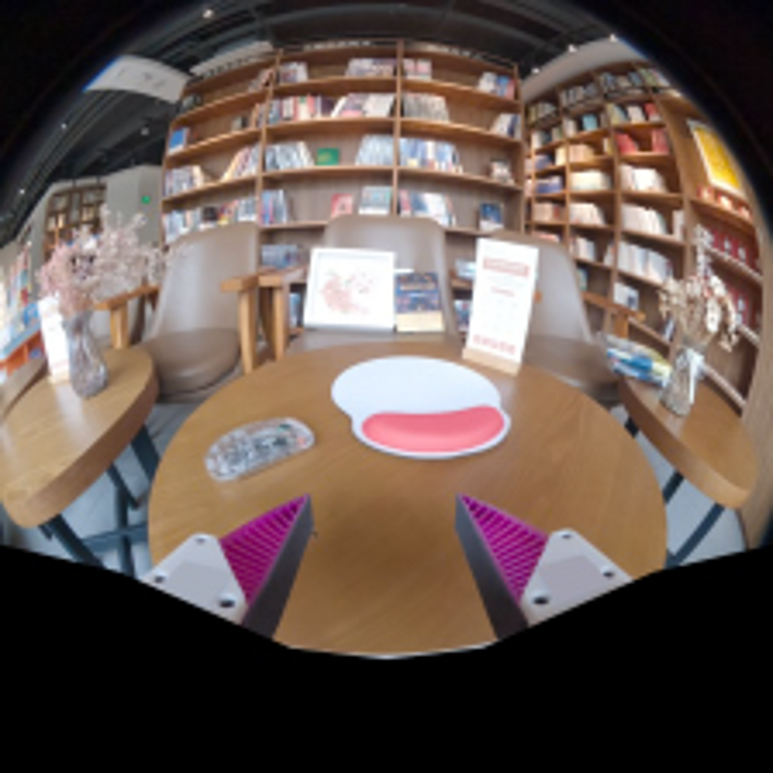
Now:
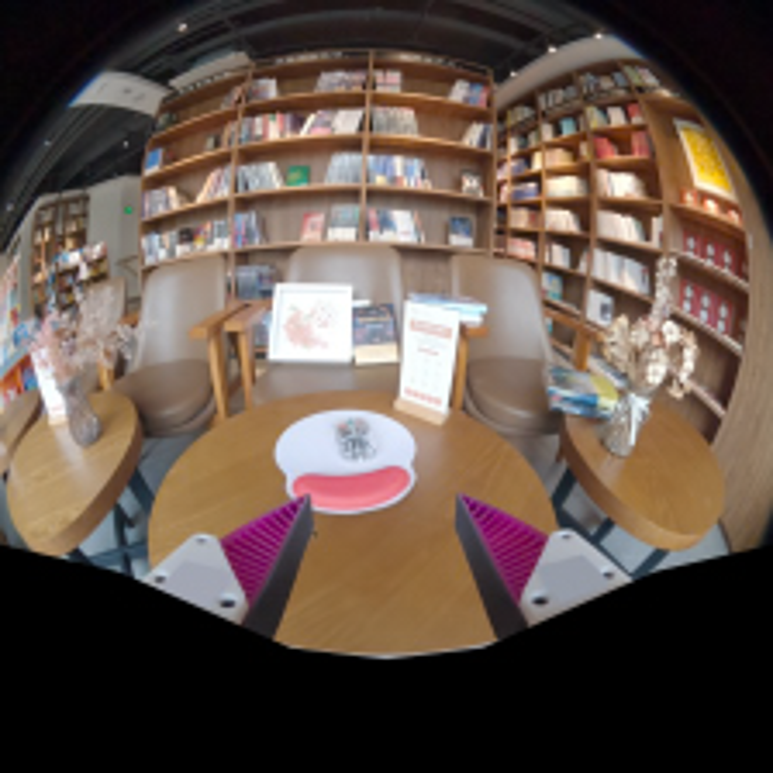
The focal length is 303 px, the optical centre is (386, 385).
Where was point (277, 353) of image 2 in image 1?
[313, 318]
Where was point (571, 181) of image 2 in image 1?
[594, 175]
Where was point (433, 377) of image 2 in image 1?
[507, 321]
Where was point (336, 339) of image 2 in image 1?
[377, 306]
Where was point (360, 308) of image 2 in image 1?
[403, 276]
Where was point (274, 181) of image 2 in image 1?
[303, 160]
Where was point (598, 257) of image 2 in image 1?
[623, 249]
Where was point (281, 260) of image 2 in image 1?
[309, 240]
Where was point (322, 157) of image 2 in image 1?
[353, 139]
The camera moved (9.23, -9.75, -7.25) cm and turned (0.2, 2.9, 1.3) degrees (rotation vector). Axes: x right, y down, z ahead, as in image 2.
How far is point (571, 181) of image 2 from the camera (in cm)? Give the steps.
Same point in image 1: (594, 175)
Lens distortion: too large to triangulate
Depth: about 189.3 cm
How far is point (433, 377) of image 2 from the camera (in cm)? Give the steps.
Same point in image 1: (507, 321)
Lens distortion: too large to triangulate
Depth: about 56.2 cm
